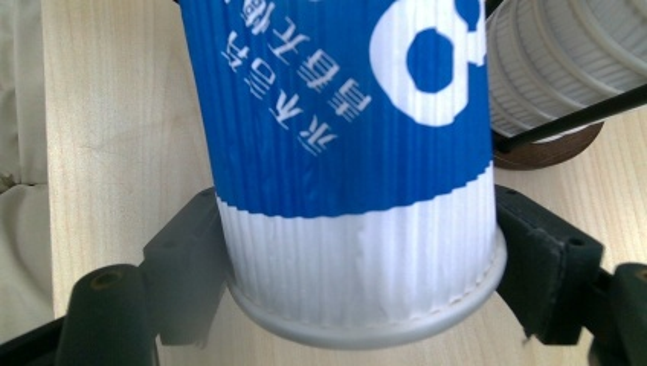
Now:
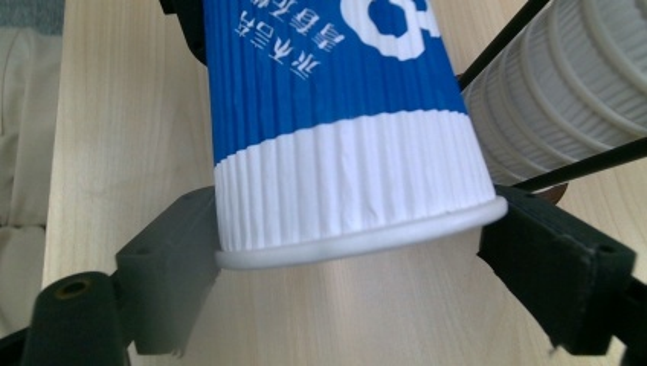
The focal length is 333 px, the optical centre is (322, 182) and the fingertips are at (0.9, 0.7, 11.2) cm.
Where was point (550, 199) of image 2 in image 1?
[580, 141]
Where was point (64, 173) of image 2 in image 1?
[59, 129]
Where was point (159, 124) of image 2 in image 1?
[152, 71]
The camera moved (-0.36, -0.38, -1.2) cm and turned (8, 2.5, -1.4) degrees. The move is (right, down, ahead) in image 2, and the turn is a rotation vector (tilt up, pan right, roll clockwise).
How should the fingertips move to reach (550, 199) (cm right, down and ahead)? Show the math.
Match in image 1: (580, 141)
Lens distortion: small
Without the rotation = (580, 141) rotated by (-8, -2.5, 1.4) degrees = (556, 194)
Disparity in x = 556 - 550 = 6 px, too small to triangulate
Depth ≈ 20.9 cm
Right of the camera = (x - centre x) * depth / focal length = (550 - 322) * 20.9 / 333 = 14.3 cm
Down from the camera = (y - centre y) * depth / focal length = (199 - 182) * 20.9 / 333 = 1.1 cm
Offset = (right, down, depth) - fingertips = (14.3, 1.1, 20.9) - (0.9, 0.7, 11.2) = (13.4, 0.4, 9.7) cm
Is that point where the fingertips would close? no
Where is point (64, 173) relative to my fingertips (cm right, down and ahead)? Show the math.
Match in image 1: (59, 129)
Lens distortion: small
Without the rotation = (59, 129) rotated by (-8, -2.5, 1.4) degrees = (39, 168)
Disparity in x = 39 - 64 = -25 px
Pixels from centre = 39 - 322 = -283 px
Depth = (focal length * move right - pixels from centre * move ahead) / disparity = (333 * (-0.36) - (-283) * (-1.2)) / (-25) = (-119.88 - 339.6) / (-25) = -459.48 / (-25) = 18.4 cm
Right of the camera = (x - centre x) * depth / focal length = (64 - 322) * 18.4 / 333 = -14.3 cm
Down from the camera = (y - centre y) * depth / focal length = (173 - 182) * 18.4 / 333 = -0.5 cm
Offset = (right, down, depth) - fingertips = (-14.3, -0.5, 18.4) - (0.9, 0.7, 11.2) = (-15.2, -1.2, 7.2) cm
Is that point where the fingertips would close? no
